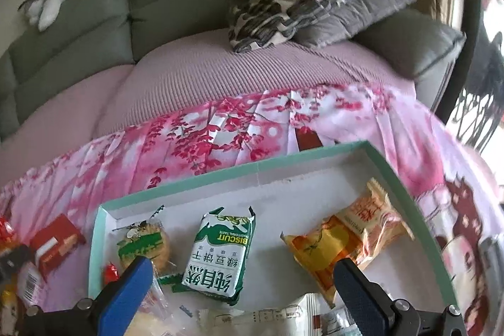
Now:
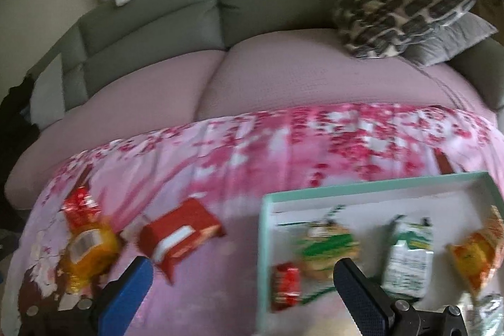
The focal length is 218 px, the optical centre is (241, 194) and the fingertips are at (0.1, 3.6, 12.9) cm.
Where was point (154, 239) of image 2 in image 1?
[33, 250]
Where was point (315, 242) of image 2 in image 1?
[129, 242]
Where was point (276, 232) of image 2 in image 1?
[112, 236]
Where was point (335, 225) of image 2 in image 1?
[146, 225]
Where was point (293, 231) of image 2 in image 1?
[120, 234]
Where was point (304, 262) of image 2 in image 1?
[122, 261]
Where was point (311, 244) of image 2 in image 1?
[125, 244]
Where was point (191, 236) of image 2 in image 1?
[56, 245]
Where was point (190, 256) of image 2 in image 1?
[63, 262]
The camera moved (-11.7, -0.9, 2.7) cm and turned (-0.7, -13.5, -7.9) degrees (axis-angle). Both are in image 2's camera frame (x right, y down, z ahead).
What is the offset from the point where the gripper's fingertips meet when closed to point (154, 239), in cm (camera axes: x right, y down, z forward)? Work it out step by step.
Same point in image 1: (33, 250)
Lens distortion: too large to triangulate
Depth ≈ 16.8 cm
Right of the camera ≈ -7.3 cm
Down from the camera ≈ 3.7 cm
From the fingertips = (right, down, depth) - fingertips = (-7.3, 3.7, 16.8) - (0.1, 3.6, 12.9) = (-7.4, 0.1, 3.9) cm
Is that point where the fingertips would close? no
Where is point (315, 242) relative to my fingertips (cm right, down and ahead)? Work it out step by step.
Same point in image 1: (129, 242)
Lens distortion: too large to triangulate
Depth ≈ 15.9 cm
Right of the camera ≈ 5.7 cm
Down from the camera ≈ 3.7 cm
From the fingertips = (right, down, depth) - fingertips = (5.7, 3.7, 15.9) - (0.1, 3.6, 12.9) = (5.6, 0.1, 3.0) cm
Is that point where the fingertips would close? no
